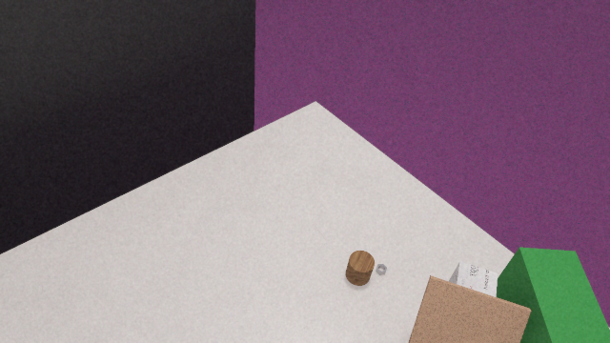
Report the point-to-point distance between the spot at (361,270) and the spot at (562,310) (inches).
8.6 inches

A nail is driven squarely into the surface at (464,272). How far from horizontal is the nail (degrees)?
89 deg

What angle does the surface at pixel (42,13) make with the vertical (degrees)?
0 deg

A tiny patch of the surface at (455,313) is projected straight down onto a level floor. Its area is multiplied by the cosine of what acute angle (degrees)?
49 deg

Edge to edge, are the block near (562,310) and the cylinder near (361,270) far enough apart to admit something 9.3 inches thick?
no

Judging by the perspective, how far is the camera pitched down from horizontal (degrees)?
46 deg

